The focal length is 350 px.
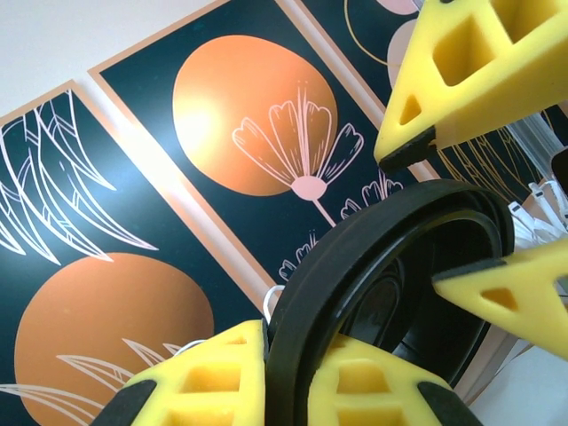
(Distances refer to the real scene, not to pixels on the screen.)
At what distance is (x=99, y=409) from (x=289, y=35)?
23.96 inches

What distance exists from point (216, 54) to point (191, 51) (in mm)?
37

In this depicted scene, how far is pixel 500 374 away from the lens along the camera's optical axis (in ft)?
1.512

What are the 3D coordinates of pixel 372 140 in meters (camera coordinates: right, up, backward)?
(0.153, 0.127, -0.597)

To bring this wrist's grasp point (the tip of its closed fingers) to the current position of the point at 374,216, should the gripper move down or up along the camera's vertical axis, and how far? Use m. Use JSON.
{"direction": "up", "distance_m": 0.034}

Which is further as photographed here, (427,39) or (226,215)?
(226,215)

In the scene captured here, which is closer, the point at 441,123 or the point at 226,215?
the point at 441,123

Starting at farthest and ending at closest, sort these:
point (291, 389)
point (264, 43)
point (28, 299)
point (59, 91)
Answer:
1. point (264, 43)
2. point (59, 91)
3. point (28, 299)
4. point (291, 389)

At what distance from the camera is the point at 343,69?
60.4 cm

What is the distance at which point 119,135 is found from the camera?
48.1 cm

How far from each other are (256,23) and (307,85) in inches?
5.17

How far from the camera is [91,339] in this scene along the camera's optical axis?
0.432 m

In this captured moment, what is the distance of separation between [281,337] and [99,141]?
487 millimetres

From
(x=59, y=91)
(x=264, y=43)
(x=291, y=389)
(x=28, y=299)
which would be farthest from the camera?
(x=264, y=43)

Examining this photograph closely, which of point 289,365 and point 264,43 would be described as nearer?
point 289,365

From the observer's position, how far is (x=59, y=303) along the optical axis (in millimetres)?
428

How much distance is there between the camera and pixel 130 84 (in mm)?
497

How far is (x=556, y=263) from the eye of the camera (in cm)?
6.2

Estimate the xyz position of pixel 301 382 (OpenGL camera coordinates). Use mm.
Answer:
(4, -31, -65)

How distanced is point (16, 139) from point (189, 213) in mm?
235

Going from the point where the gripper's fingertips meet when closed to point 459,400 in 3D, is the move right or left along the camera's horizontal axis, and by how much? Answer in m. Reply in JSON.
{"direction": "right", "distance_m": 0.028}

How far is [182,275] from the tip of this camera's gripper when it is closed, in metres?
0.407

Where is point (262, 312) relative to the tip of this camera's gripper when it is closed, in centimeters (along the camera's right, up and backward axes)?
(-3.0, -10.3, -40.0)

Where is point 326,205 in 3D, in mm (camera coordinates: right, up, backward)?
(69, 15, -552)

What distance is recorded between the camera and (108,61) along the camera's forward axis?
0.494 m

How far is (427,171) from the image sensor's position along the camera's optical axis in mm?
623

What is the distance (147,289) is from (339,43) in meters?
0.507
